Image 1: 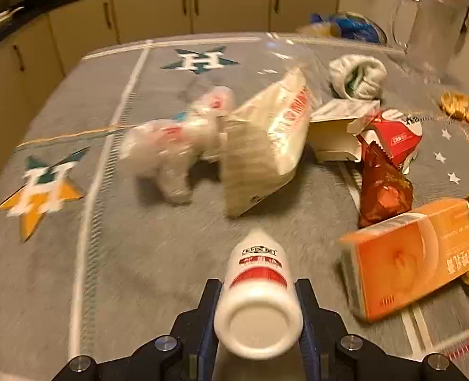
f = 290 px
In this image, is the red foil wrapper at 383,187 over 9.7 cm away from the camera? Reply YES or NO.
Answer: YES
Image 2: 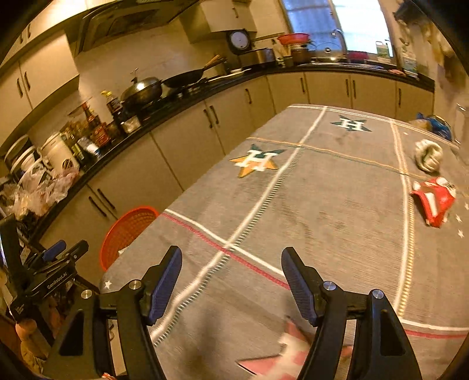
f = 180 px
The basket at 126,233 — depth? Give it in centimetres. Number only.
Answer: 45.8
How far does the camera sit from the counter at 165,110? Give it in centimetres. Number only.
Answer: 82.3
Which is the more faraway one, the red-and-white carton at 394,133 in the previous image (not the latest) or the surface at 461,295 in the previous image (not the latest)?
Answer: red-and-white carton at 394,133 in the previous image (not the latest)
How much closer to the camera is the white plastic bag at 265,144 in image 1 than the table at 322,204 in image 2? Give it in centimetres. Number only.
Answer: 4.7
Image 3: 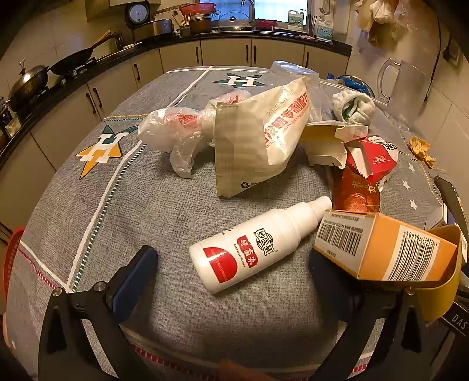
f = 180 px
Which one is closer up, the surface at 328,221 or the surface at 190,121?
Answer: surface at 328,221
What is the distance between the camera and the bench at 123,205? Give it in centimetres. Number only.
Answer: 13.3
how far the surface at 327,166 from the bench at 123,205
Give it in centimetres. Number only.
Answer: 19.0
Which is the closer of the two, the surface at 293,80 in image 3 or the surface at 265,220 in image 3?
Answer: surface at 265,220 in image 3
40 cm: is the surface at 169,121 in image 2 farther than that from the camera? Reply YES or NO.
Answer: YES
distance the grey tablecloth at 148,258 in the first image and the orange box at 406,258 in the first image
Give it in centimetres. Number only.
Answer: 15.8
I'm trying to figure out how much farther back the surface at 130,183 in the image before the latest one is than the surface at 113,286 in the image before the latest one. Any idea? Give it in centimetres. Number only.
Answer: 56.6
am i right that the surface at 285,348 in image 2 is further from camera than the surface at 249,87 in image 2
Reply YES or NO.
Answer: NO
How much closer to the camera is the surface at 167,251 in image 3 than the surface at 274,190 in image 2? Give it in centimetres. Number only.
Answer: 14.1
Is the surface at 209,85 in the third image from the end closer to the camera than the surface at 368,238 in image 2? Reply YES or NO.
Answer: NO
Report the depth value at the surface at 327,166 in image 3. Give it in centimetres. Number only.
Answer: 15.7
